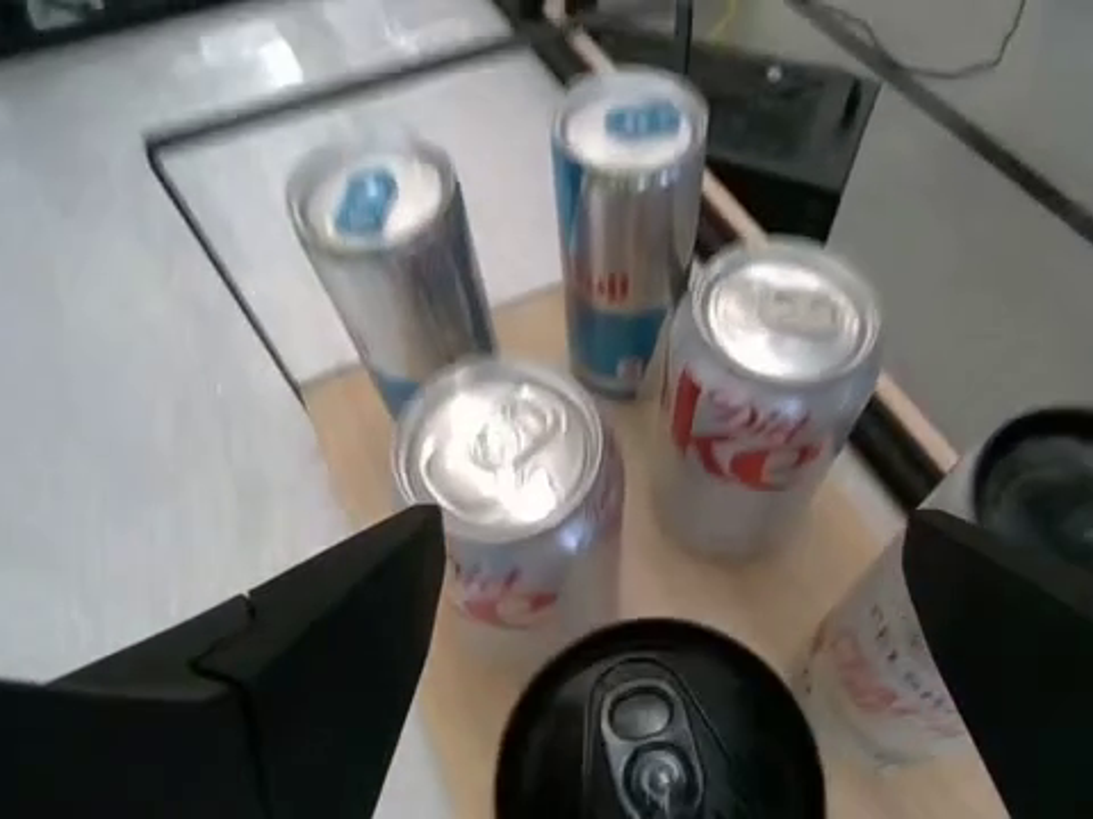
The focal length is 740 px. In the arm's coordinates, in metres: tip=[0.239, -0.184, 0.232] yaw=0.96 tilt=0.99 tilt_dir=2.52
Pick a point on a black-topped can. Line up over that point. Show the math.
Black-topped can: pixel (659, 717)
Going straight down, the gripper lands at: (667, 607)
Error right in the image ~ -0.003 m
Error up in the image ~ -0.019 m
Image right, in the arm's axes = (cos(yaw), sin(yaw)) = (cos(0.96), sin(0.96)) = (0.574, 0.819)
Image up, in the arm's axes = (-sin(yaw), cos(yaw)) = (-0.819, 0.574)
Move = error right * image right + error up * image up = -0.003 * (0.574, 0.819) + (-0.019) * (-0.819, 0.574) = (0.014, -0.013) m
Target = tip + move = (0.239, -0.184) + (0.014, -0.013) = (0.253, -0.197) m
Length of the move = sqrt(0.014**2 + (-0.013)**2) = 0.019 m
Lined up before the move (within 0.02 m)? 0.019 < 0.02, so yes
